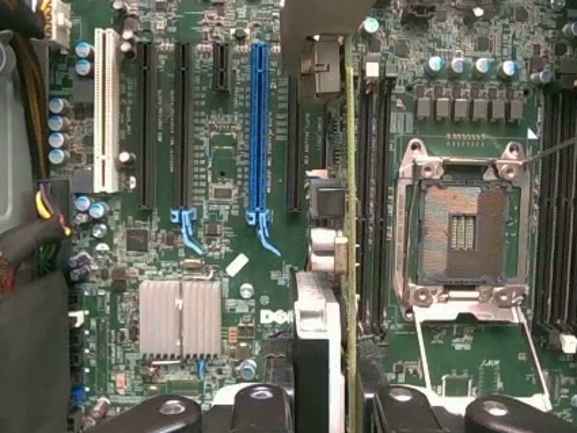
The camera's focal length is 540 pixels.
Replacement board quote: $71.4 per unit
Distance from camera to the spot at pixel [464, 116]: does it exceed 40 cm? Format: JSON
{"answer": false}

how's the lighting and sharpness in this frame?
The lighting is fairly even, but the image is a bit soft and low-res.

please estimate depth for the point at [322, 316]
Measure in cm. Format: JSON
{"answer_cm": 13.7}

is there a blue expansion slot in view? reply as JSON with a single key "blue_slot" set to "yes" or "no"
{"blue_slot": "yes"}

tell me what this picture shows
A top-down view of a green computer motherboard with an exposed CPU socket and expansion slots, with a gripper holding a circuit board edge-on over it.

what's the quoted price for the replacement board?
The replacement board is quoted at $71.4 per unit.

distance camera the motherboard at [209, 230]
Measure in cm. Format: JSON
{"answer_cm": 29.8}

